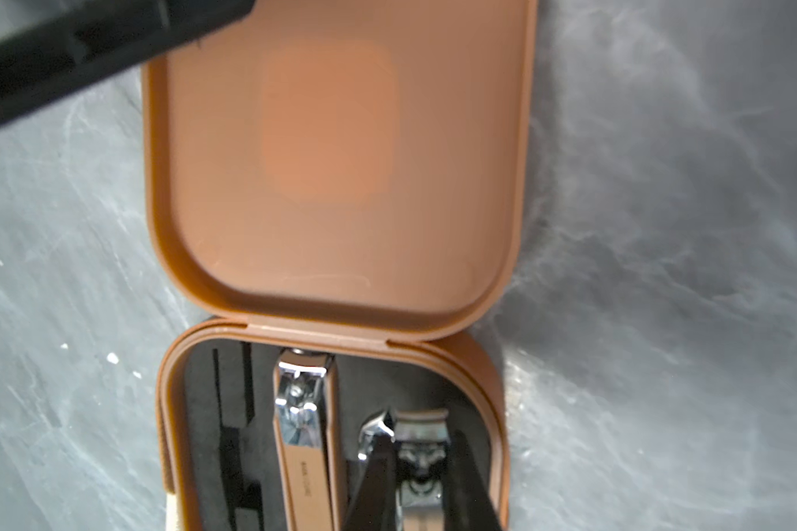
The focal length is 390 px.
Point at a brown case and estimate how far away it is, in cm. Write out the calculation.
Position in the image: (336, 122)
Edges: (153, 242), (518, 242)
Size in the image = 518 - 153 = 365 px
Physical size ≈ 10.9 cm
Depth = focal length × physical size / size in the image = 390 × 10.9 / 365 = 11.6 cm
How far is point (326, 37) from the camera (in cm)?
10.6
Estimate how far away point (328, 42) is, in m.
0.106
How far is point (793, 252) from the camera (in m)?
0.100
